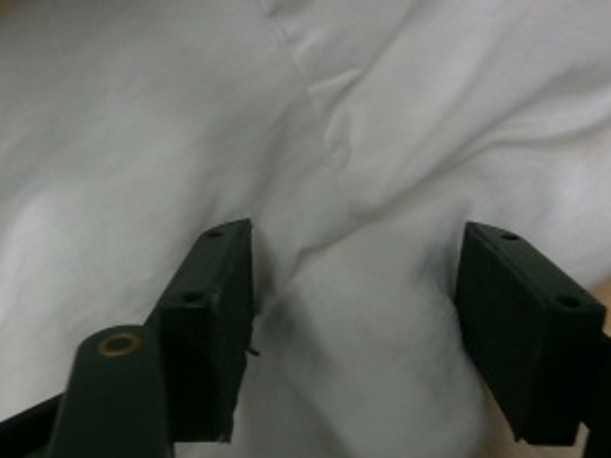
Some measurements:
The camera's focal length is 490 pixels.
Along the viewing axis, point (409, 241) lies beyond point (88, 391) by 38 mm.
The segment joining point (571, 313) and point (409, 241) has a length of 36 mm.
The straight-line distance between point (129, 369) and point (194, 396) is 12 mm.
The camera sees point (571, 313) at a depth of 66 mm.
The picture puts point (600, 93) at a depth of 101 mm.
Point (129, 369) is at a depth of 64 mm.
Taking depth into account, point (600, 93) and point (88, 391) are 109 mm apart.
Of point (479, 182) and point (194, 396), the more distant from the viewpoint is point (479, 182).
